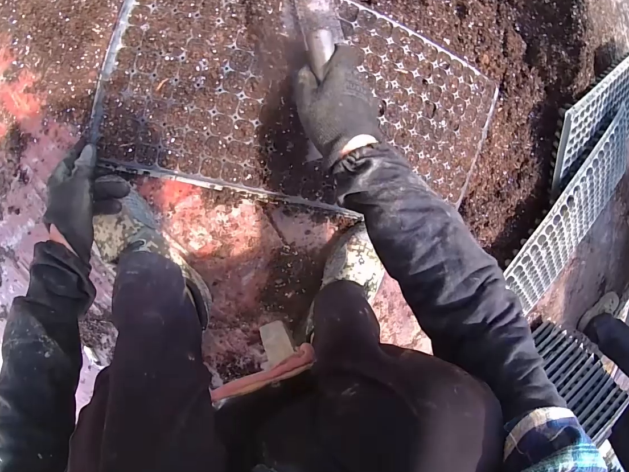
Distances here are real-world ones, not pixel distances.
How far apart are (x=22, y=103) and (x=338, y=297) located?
48.0cm

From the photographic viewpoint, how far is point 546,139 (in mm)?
550

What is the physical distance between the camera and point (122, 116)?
32.4cm

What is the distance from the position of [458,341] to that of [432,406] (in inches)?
4.24

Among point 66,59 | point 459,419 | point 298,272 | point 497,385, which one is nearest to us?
point 459,419

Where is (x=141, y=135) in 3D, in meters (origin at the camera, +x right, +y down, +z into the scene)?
(-0.190, -0.110, 0.341)

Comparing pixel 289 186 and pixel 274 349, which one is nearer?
pixel 289 186

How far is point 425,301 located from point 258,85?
0.29 metres

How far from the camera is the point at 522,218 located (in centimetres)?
63.7

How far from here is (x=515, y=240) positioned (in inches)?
25.56

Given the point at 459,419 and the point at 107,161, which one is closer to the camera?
the point at 459,419

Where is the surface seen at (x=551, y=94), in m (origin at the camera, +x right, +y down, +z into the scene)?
(0.431, -0.255, 0.491)

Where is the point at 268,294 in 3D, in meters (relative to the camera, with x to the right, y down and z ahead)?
(-0.069, 0.089, 0.525)

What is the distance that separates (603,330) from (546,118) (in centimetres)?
94.5

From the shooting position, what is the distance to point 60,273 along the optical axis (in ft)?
0.89

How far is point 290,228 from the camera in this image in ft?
1.62

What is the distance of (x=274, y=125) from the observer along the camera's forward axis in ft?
1.26

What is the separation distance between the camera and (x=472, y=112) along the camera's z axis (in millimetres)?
461

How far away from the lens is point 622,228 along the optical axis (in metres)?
0.91

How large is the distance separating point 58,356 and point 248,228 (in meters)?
0.30

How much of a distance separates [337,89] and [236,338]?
40.9cm

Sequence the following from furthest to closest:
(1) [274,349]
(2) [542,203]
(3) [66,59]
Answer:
(2) [542,203]
(1) [274,349]
(3) [66,59]

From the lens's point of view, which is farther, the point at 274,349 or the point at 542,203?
the point at 542,203
